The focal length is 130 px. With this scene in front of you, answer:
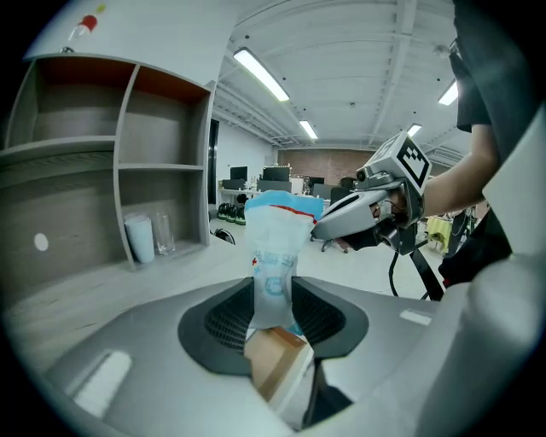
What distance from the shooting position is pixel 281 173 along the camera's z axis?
2492mm

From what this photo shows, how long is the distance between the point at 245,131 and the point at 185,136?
13.909 feet

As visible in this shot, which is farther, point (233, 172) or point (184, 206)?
point (233, 172)

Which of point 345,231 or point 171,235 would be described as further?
point 171,235

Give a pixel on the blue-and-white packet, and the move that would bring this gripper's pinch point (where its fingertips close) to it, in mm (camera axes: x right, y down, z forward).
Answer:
(275, 255), offset (-5, -17, 3)

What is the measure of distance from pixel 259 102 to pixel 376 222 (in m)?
3.565

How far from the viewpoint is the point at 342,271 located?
1404 millimetres

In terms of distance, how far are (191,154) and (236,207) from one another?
8.570 feet

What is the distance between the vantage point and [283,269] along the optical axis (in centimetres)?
10.9

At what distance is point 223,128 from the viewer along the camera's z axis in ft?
10.364

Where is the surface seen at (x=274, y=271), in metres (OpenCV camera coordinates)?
(0.001, 0.050, 0.109)

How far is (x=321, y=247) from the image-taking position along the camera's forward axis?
2.004 meters

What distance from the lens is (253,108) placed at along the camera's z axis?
2543mm

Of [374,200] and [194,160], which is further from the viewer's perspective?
[194,160]

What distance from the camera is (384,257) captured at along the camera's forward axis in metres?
1.648

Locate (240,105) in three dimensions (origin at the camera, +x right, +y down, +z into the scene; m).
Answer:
(-0.756, -2.533, 2.357)

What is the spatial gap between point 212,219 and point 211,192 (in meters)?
0.846

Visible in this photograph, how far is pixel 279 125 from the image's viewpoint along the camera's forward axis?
3443mm
